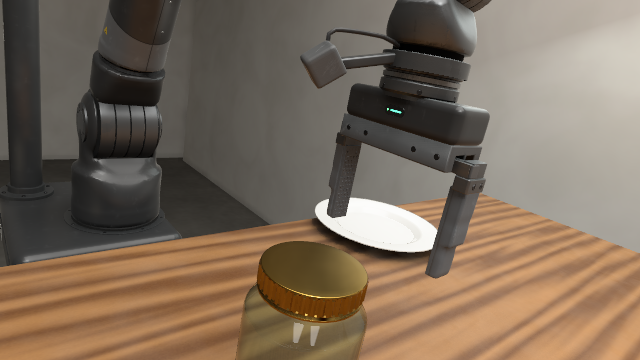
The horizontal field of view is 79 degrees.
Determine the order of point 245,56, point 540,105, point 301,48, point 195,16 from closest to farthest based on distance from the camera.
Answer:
point 540,105 < point 301,48 < point 245,56 < point 195,16

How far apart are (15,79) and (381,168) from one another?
161.3 centimetres

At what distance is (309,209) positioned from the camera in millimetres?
2507

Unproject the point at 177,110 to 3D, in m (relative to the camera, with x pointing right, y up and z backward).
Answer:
(-1.412, 0.689, -3.862)

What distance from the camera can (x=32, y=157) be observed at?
746 mm

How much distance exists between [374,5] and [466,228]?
1.975 metres

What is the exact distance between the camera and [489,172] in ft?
5.324

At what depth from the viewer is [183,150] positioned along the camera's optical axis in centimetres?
404.0

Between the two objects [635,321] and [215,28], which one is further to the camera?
[215,28]

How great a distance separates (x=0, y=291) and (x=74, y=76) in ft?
11.253

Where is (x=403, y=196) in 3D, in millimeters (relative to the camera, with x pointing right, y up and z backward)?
(419, -83, -1954)

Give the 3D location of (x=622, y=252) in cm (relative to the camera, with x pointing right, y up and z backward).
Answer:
(68.7, -16.5, -88.4)

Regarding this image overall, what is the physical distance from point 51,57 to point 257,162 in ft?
6.082

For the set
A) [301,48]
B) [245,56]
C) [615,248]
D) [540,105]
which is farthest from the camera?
[245,56]

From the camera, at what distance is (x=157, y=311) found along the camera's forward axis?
41.2 cm

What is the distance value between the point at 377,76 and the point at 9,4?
1625 mm

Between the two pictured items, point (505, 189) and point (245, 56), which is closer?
point (505, 189)

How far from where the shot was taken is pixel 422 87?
0.286 m

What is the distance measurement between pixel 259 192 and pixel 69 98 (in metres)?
1.830

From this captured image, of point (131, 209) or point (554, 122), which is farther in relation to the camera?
point (554, 122)

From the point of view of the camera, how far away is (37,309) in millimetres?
383

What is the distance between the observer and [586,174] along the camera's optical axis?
136.7 centimetres

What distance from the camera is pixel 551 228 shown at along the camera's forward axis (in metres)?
0.962
